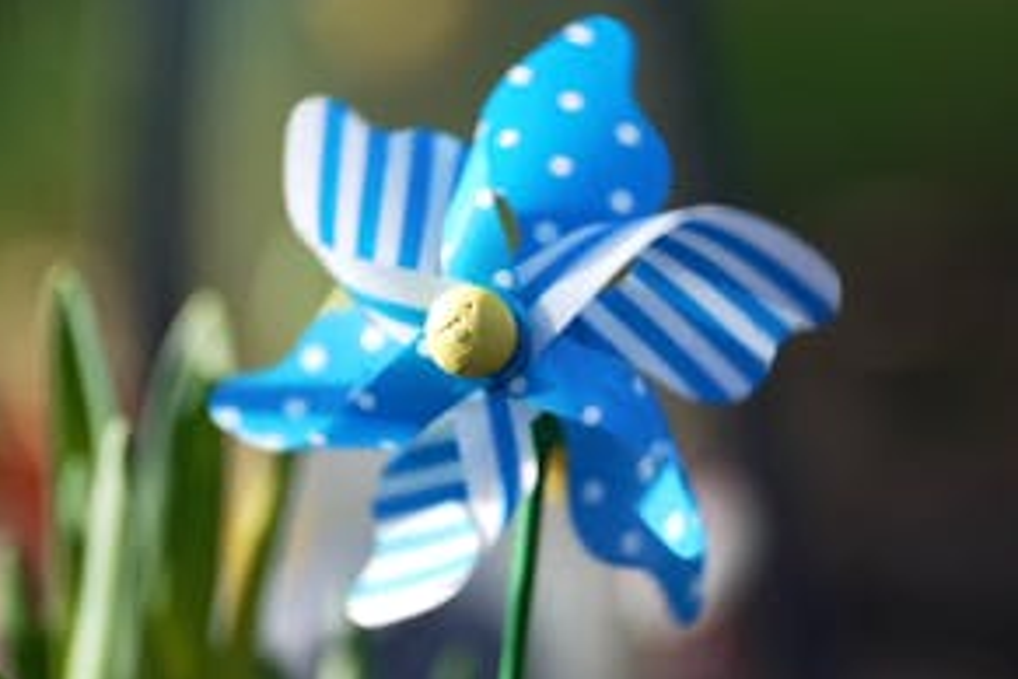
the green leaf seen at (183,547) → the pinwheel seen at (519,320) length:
9 cm.
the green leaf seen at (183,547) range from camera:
82 cm.
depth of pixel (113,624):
80 cm.
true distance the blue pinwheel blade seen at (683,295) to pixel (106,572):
11 cm.
